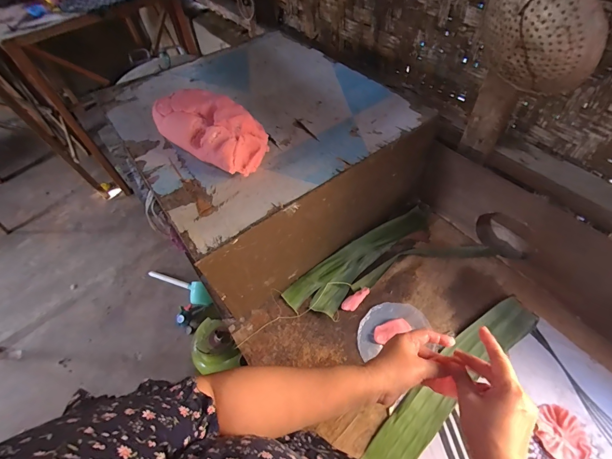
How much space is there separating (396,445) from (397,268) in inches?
12.52

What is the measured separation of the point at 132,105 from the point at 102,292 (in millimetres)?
1262

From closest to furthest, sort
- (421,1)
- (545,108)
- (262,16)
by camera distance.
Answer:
(545,108)
(421,1)
(262,16)

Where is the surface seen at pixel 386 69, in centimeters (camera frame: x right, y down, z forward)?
(23.0, -45.8, 86.0)

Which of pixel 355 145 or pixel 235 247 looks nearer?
pixel 235 247

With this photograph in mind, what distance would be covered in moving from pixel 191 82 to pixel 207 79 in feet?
0.131

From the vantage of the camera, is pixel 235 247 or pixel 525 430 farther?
pixel 235 247

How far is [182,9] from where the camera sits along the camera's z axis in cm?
147.2

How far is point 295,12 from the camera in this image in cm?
103.8

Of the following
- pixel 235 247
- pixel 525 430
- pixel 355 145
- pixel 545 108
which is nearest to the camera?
pixel 525 430

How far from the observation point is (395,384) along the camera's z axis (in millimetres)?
354

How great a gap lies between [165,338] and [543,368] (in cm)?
134.6

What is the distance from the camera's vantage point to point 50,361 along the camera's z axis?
1.338 meters

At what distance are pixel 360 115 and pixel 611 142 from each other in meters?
0.468

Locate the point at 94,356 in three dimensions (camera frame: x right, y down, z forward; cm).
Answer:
(-90.7, 54.5, 133.1)

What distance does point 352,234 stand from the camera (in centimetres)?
68.7

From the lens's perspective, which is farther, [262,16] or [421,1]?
[262,16]

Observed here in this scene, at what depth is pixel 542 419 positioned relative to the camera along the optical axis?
0.488 m

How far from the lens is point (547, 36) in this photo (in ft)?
1.222

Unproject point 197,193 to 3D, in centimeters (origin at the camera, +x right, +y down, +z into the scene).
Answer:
(-18.2, -6.0, 51.0)

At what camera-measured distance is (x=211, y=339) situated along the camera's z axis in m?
1.144

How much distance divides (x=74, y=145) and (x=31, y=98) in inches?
13.30

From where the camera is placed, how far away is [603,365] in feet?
1.731
